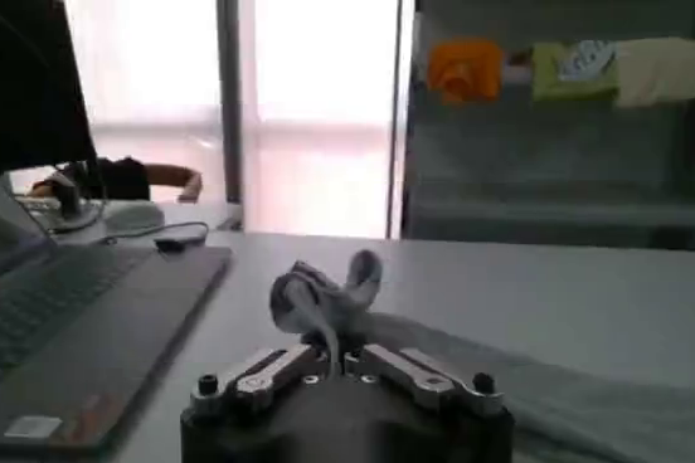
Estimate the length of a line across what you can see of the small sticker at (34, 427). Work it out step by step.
Physical size ~ 2.9 cm
Edge pixels: (9, 427), (58, 427)
Apparent size = 58 - 9 = 49 px
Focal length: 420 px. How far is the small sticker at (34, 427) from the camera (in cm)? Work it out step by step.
Depth = focal length * physical size / apparent size = 420 * 2.9 / 49 = 24.9 cm
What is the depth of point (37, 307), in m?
0.399
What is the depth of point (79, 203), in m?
0.843
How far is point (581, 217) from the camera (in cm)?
109.8
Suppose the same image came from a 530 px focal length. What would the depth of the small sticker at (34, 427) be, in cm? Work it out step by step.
Depth = focal length * physical size / apparent size = 530 * 2.9 / 49 = 31.4 cm
